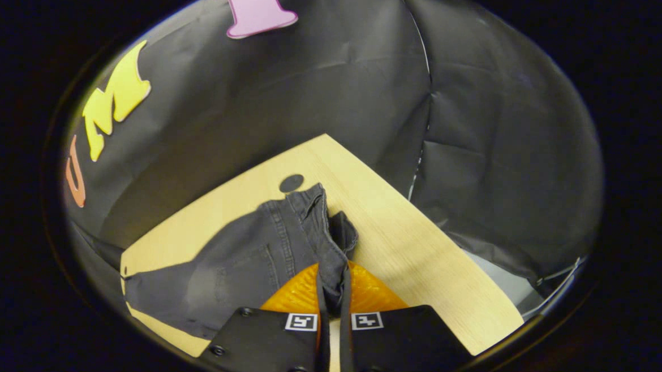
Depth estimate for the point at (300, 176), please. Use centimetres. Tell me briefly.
The camera depth at the point at (300, 176) is 34.9 cm.
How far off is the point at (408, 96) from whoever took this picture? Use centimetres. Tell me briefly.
The camera depth at the point at (408, 96) is 45.7 cm.
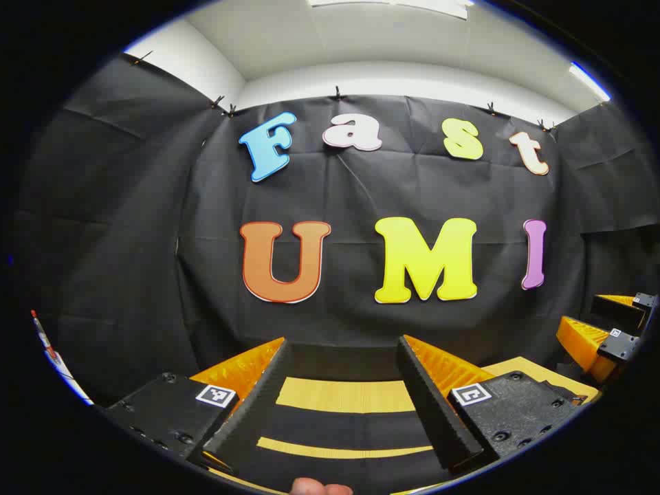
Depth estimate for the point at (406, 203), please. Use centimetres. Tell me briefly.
The camera depth at the point at (406, 203) is 65.3 cm.
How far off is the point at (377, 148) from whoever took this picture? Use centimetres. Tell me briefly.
The camera depth at the point at (377, 148) is 70.9 cm.
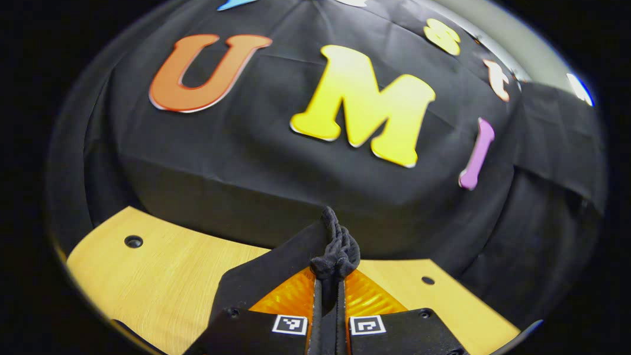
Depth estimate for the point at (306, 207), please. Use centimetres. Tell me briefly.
The camera depth at the point at (306, 207) is 43.1 cm.
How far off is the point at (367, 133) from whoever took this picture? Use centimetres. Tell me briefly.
The camera depth at the point at (367, 133) is 41.8 cm.
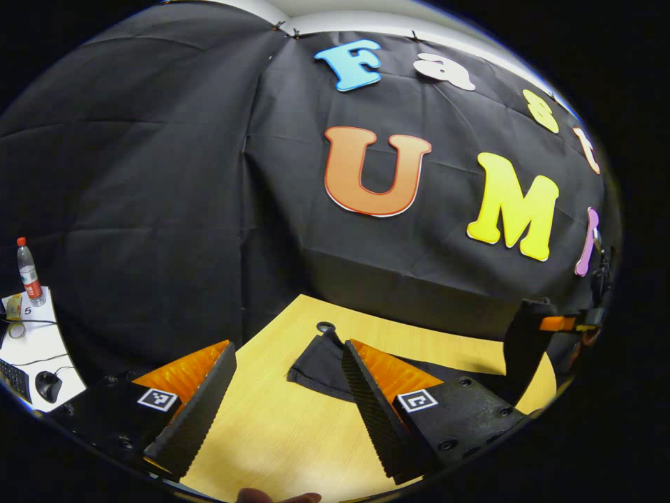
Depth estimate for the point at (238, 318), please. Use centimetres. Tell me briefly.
The camera depth at the point at (238, 318) is 75.0 cm.
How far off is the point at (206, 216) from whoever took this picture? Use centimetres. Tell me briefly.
The camera depth at the point at (206, 216) is 59.1 cm.
